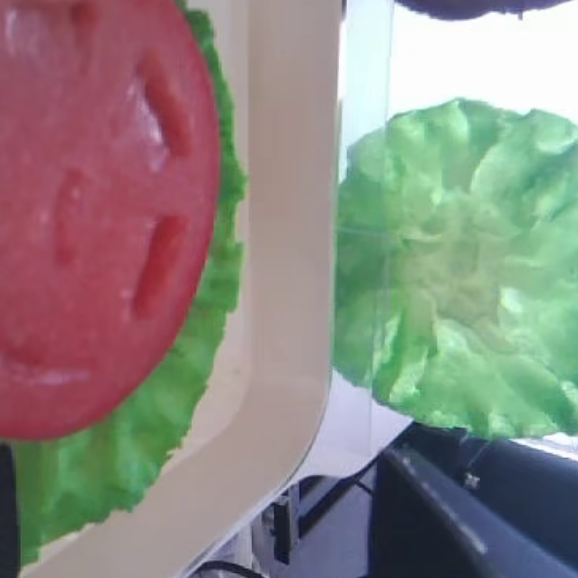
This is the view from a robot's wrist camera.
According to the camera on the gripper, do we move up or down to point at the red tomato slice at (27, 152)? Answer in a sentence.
Aiming the end effector at the red tomato slice at (27, 152) requires, in the camera image, a move up.
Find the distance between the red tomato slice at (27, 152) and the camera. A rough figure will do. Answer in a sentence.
The depth at the red tomato slice at (27, 152) is 116 mm.
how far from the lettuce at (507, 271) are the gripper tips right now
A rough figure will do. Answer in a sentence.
The gap between the jaw tips and the lettuce at (507, 271) is about 170 mm.
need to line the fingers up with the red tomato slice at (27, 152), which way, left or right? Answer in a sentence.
In the photo, the red tomato slice at (27, 152) is found to the left of the gripper.
